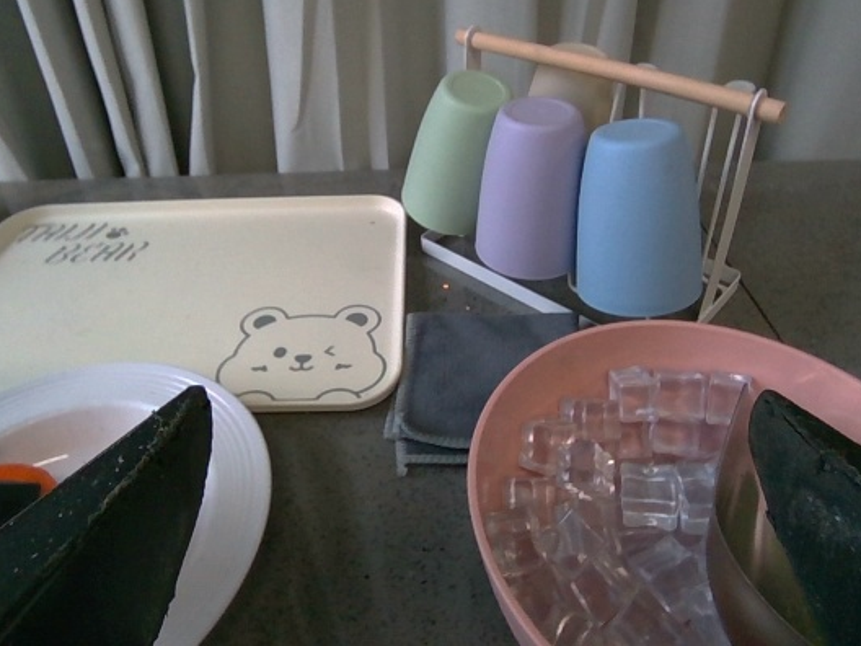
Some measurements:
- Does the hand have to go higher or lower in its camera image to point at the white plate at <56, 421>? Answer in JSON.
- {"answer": "down"}
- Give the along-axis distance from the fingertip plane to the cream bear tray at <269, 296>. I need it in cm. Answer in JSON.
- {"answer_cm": 35.1}
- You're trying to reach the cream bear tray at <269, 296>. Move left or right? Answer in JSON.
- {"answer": "left"}
